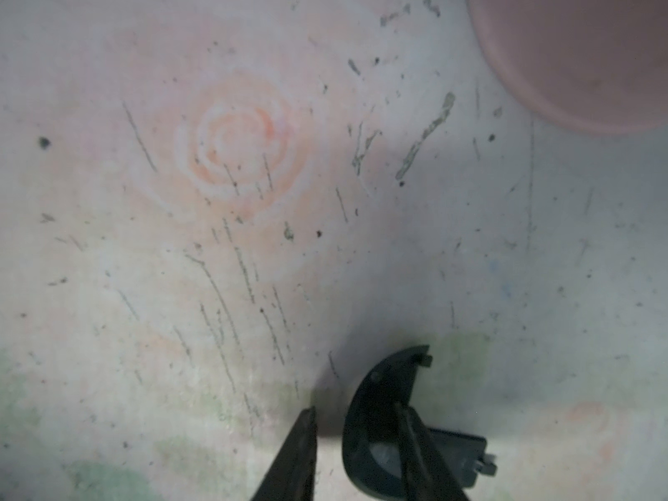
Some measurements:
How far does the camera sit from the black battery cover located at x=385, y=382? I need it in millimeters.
Roughly 92 mm.
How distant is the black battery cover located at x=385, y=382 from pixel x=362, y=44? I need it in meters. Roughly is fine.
Roughly 0.10 m.
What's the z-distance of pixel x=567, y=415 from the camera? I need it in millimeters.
Roughly 94 mm.
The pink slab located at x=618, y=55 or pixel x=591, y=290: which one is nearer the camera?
The pink slab located at x=618, y=55.
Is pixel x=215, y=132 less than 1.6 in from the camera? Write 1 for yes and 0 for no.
0
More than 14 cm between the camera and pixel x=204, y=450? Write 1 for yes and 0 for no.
0
